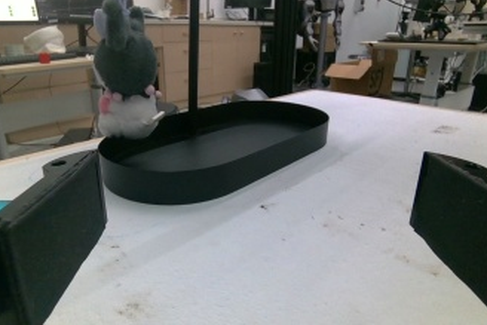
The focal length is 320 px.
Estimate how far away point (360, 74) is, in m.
2.102
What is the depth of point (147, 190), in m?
0.257
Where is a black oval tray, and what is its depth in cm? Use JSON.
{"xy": [211, 150], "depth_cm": 37.6}
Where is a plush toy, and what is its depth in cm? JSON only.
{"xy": [126, 63], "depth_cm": 29.1}
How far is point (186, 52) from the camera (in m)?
2.968
